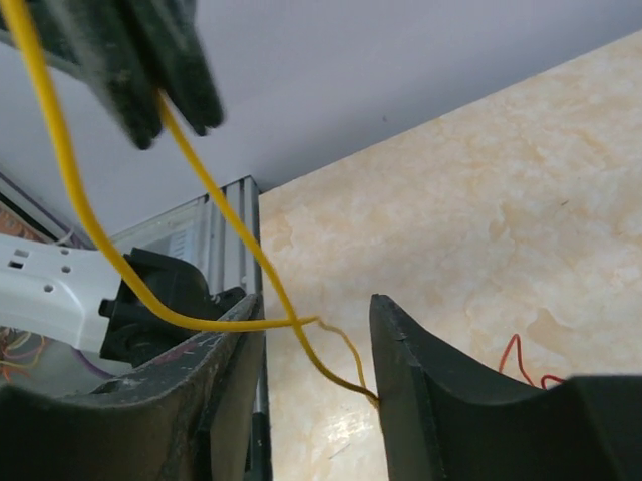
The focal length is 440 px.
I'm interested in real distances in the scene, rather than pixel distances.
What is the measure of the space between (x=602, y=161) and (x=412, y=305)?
0.762ft

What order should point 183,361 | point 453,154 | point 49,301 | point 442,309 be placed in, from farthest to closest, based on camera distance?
point 453,154 → point 442,309 → point 49,301 → point 183,361

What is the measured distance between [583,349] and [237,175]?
1.603 feet

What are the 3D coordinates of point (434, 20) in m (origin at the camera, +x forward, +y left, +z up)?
(0.522, -0.138, 0.267)

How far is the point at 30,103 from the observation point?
1.738 ft

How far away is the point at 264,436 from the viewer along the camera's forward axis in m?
0.375

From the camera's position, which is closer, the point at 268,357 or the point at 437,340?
the point at 437,340

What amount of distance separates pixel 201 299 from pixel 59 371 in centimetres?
29.2

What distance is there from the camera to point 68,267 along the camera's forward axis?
31.7 centimetres

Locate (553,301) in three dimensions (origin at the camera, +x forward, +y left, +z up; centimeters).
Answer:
(34.4, -18.8, -4.9)

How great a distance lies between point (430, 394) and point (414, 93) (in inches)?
22.57

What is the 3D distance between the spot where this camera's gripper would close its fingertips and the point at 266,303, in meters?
0.332

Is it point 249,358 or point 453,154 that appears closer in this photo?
point 249,358

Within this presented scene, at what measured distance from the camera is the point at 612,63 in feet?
1.614

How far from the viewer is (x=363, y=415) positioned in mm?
349

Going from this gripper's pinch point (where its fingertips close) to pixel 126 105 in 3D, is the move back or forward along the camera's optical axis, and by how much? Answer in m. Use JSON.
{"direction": "back", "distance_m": 0.092}

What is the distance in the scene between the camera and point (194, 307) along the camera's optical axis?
1.143 ft

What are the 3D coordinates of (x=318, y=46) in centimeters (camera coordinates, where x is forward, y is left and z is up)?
(52.8, 0.3, 23.6)

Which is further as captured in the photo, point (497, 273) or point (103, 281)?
point (497, 273)

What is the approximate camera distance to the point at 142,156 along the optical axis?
603 millimetres

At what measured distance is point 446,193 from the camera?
467 millimetres

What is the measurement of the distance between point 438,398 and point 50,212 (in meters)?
0.711

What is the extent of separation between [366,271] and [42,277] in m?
0.279

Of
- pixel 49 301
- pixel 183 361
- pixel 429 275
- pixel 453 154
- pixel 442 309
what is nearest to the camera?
pixel 183 361

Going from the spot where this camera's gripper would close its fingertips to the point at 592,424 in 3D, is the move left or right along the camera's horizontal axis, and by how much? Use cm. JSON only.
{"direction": "right", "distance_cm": 2.1}

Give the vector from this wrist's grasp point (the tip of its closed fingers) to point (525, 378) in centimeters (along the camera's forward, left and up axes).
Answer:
(16.7, -15.2, -8.1)

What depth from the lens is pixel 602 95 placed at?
0.466m
